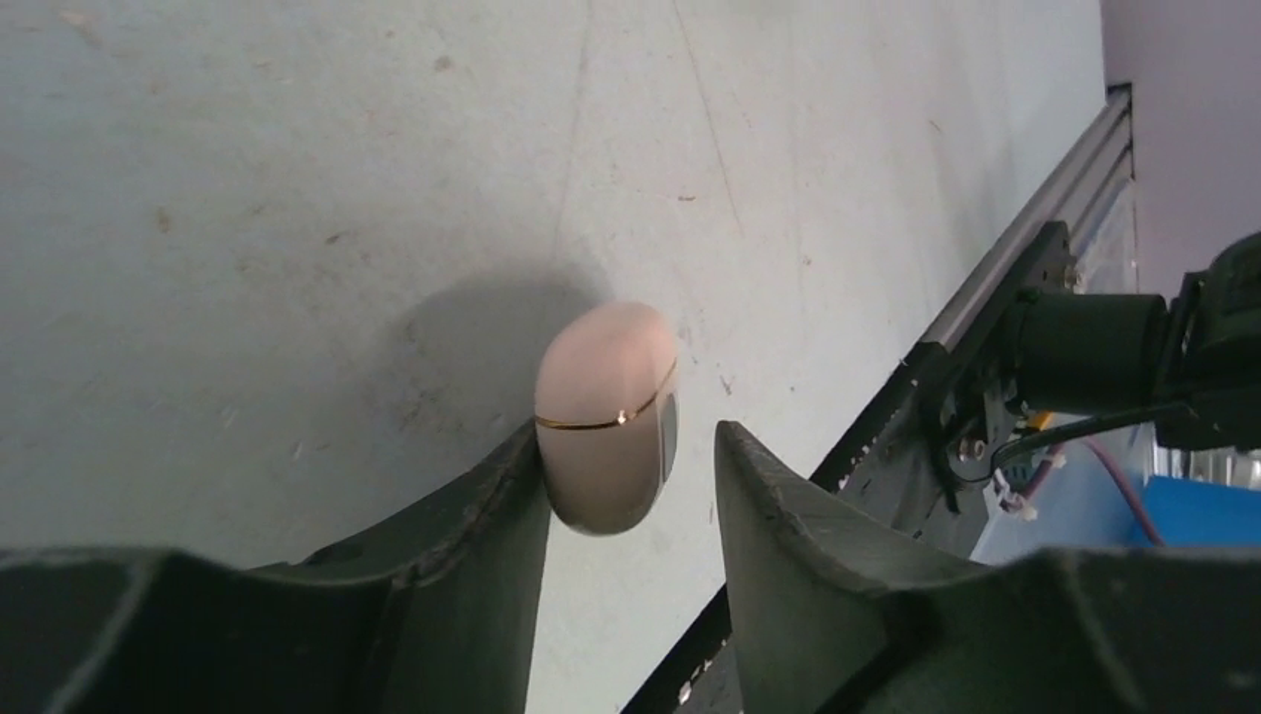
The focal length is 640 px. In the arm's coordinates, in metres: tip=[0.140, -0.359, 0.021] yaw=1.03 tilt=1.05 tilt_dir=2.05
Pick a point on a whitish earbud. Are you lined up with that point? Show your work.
Whitish earbud: at (605, 409)
Where the gripper would land if lowered vertically: (579, 425)
Offset right in the picture ≈ -0.025 m, ignoring height (the point only appears right of the landing spot because of the viewpoint)
Offset up in the picture ≈ 0.010 m
Picture right, in the arm's axes = (cos(yaw), sin(yaw)) = (cos(1.03), sin(1.03)) = (0.515, 0.857)
Picture up, in the arm's axes = (-sin(yaw), cos(yaw)) = (-0.857, 0.515)
Move = offset right × picture right + offset up × picture up = -0.025 × (0.515, 0.857) + 0.010 × (-0.857, 0.515) = (-0.021, -0.016) m
Target = tip + move = (0.140, -0.359) + (-0.021, -0.016) = (0.119, -0.375) m
Distance to move = √((-0.021)² + (-0.016)²) = 0.026 m
Lined up (within 0.02 m)? 0.026 ≥ 0.02, so no
